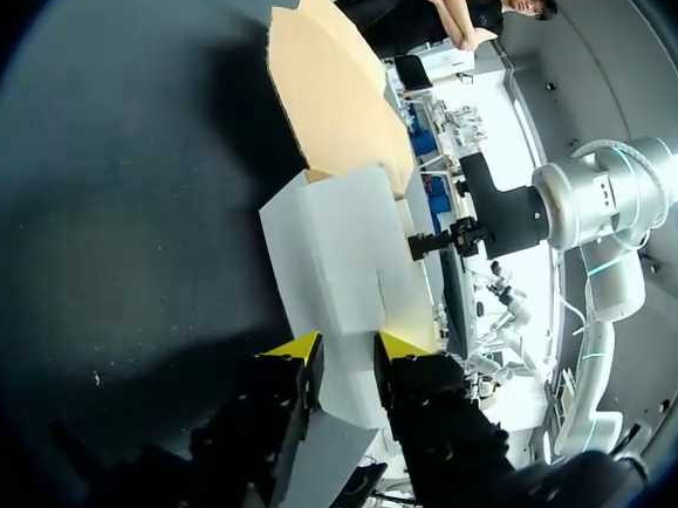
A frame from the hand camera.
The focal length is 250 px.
> From this vantage point, how far off is the surface at column 443, row 171?
(A) 23.5 ft (B) 12.8 ft
(B)
> From this vantage point, how far off is the surface at column 439, row 212?
(A) 13.7 ft (B) 6.9 ft
(A)
> From this vantage point, how far off is the surface at column 454, row 279?
(A) 4.0 ft (B) 2.3 ft
(A)
> From this vantage point, how far off is the surface at column 536, row 253?
(A) 8.1 ft (B) 11.4 ft
(B)
> From this vantage point, how far off is the surface at column 519, row 128?
(A) 11.2 ft (B) 16.8 ft (C) 7.5 ft (D) 5.0 ft
(A)
